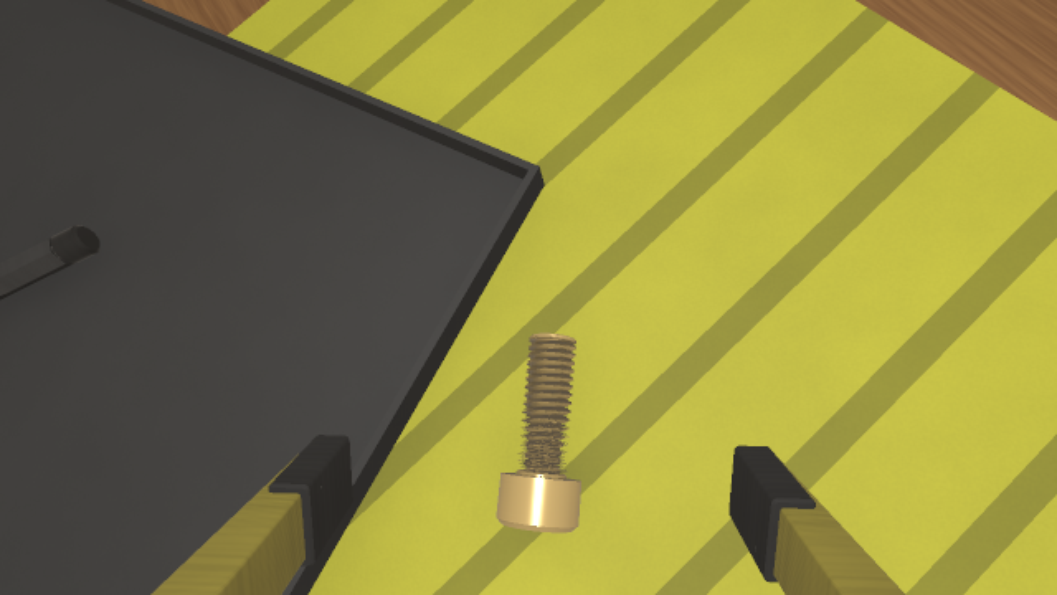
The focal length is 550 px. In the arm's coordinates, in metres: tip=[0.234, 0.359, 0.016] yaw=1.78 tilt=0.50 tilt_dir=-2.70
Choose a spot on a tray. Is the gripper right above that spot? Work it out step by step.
Tray: at (212, 283)
Spot straight below the gripper: (544, 474)
Offset right in the image ≈ -0.102 m
Offset up in the image ≈ 0.050 m
Image right, in the arm's axes = (cos(yaw), sin(yaw)) = (cos(1.78), sin(1.78)) = (-0.208, 0.978)
Image up, in the arm's axes = (-sin(yaw), cos(yaw)) = (-0.978, -0.208)
Move = offset right · image right + offset up · image up = -0.102 · (-0.208, 0.978) + 0.050 · (-0.978, -0.208) = (-0.028, -0.110) m
New position = tip + move = (0.234, 0.359) + (-0.028, -0.110) = (0.206, 0.249) m
Length of the move = √((-0.028)² + (-0.110)²) = 0.114 m
Lined up (within 0.02 m)? 0.114 ≥ 0.02, so no
